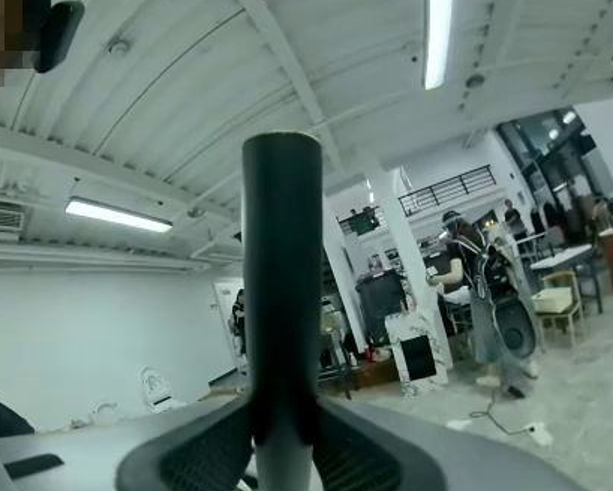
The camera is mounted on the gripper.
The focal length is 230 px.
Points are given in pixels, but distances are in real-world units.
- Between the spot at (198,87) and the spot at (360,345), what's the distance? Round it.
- About 308cm.
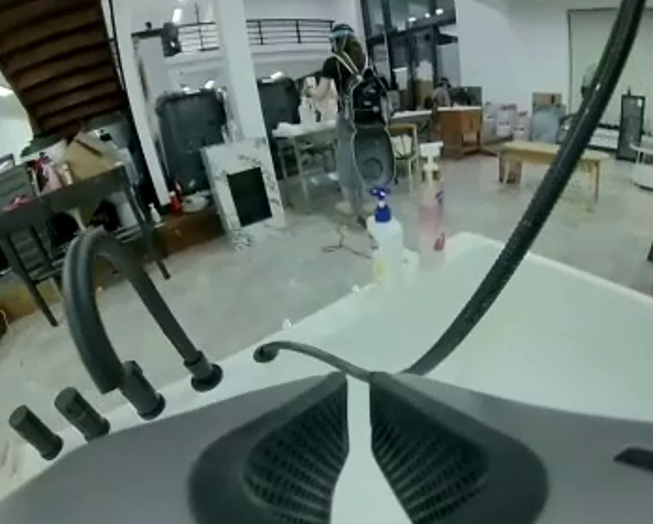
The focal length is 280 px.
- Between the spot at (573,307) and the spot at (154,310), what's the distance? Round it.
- About 73cm.
